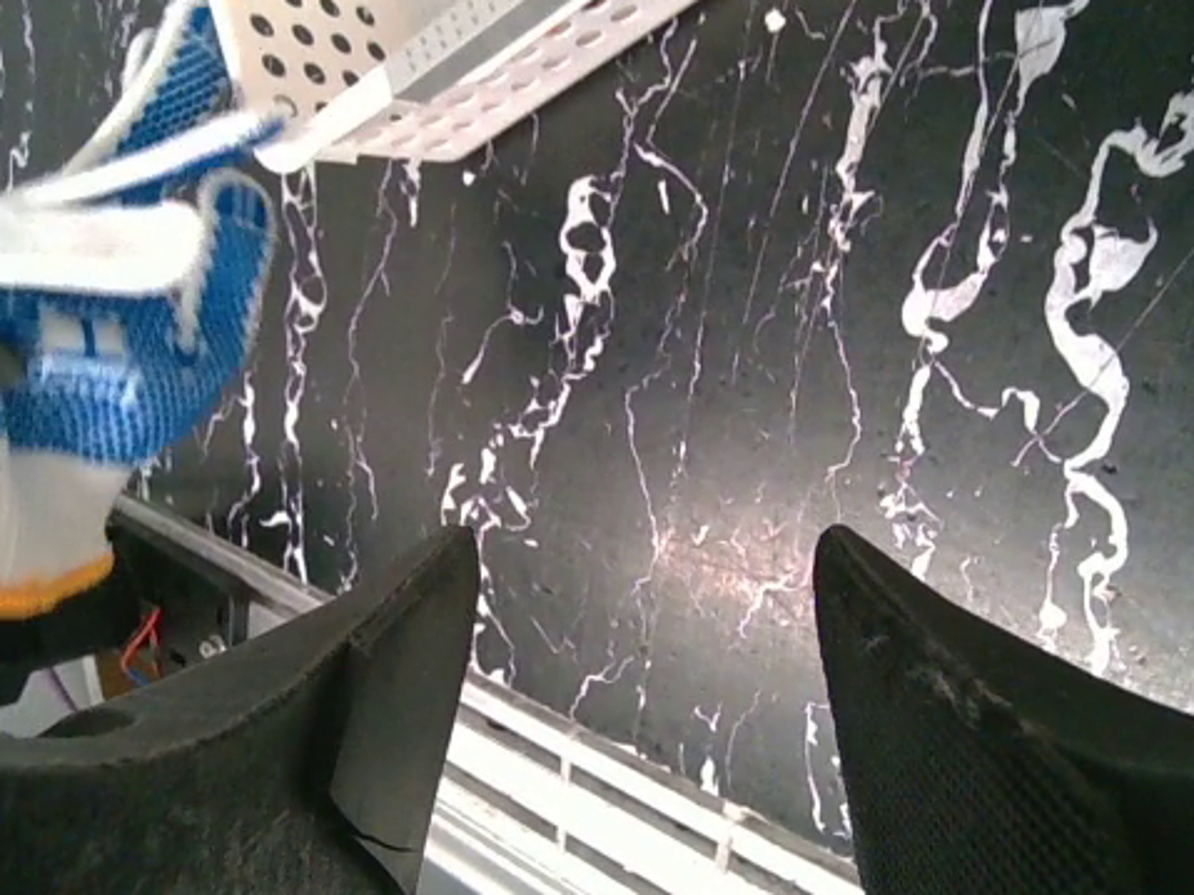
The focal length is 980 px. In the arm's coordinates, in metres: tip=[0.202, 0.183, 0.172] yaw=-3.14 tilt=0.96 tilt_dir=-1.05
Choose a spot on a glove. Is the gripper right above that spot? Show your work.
Glove: at (130, 357)
Where the gripper would land: (972, 452)
Offset right in the picture ≈ -0.205 m
Offset up in the picture ≈ 0.025 m
Picture right, in the arm's axes = (cos(yaw), sin(yaw)) = (cos(-3.14), sin(-3.14)) = (-1.000, -0.002)
Picture up, in the arm's axes = (-sin(yaw), cos(yaw)) = (0.002, -1.000)
Move = offset right × picture right + offset up × picture up = -0.205 × (-1.000, -0.002) + 0.025 × (0.002, -1.000) = (0.205, -0.025) m
Goal = tip + move = (0.202, 0.183) + (0.205, -0.025) = (0.407, 0.158) m
Distance to move = √(0.205² + (-0.025)²) = 0.207 m
Lined up (within 0.02 m)? 0.207 ≥ 0.02, so no
